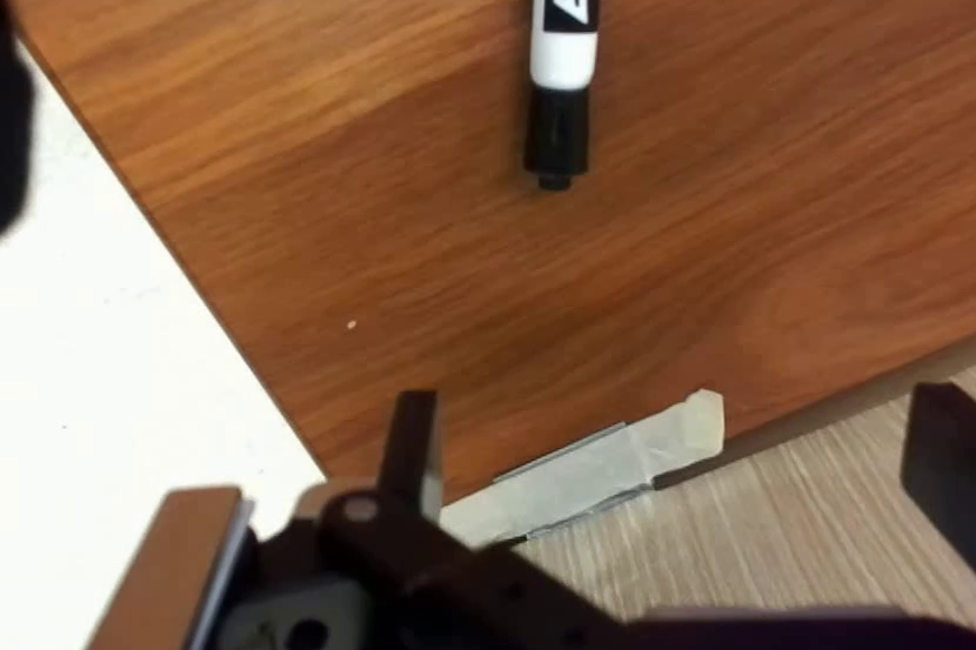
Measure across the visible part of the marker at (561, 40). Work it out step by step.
Actual size ≈ 1.7 cm
Endpoints: (529, 39), (598, 43)
Size in pixels = √((598 - 529)² + (43 - 39)²) = 69 px
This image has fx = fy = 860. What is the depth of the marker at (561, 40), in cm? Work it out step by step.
Distance = focal length · actual size / size in pixels = 860 · 1.7 / 69 = 21.2 cm
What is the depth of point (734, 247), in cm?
25.9
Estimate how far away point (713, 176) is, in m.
0.249
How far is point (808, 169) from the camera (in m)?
0.251
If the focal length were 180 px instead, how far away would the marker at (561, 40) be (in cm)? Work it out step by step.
Distance = focal length · actual size / size in pixels = 180 · 1.7 / 69 = 4.4 cm
